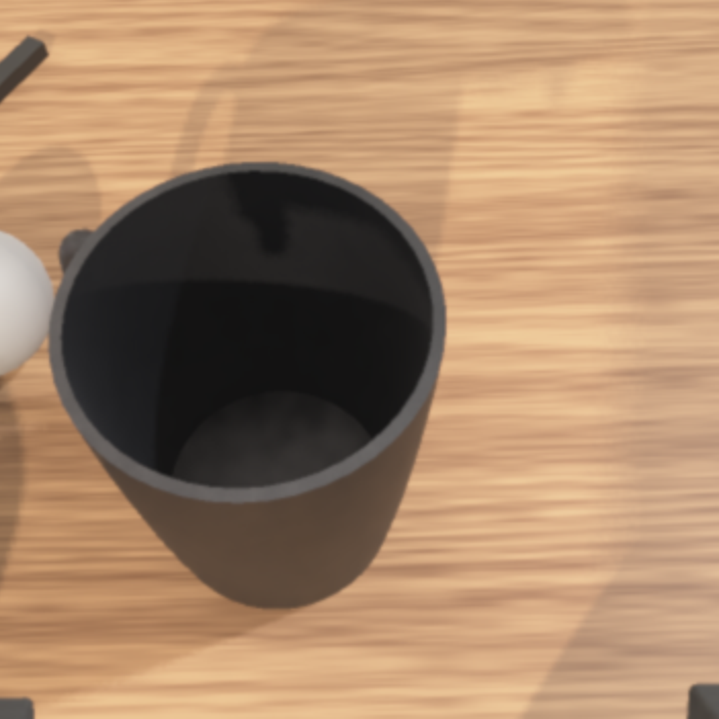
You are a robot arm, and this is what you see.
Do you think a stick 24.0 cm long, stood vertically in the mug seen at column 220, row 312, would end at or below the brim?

no

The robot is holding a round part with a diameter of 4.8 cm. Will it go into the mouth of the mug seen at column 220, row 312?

yes

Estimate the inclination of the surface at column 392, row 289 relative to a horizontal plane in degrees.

89

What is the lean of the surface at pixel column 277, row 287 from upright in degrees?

3

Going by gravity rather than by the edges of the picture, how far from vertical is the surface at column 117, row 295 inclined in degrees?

1

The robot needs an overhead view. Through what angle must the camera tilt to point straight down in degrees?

29

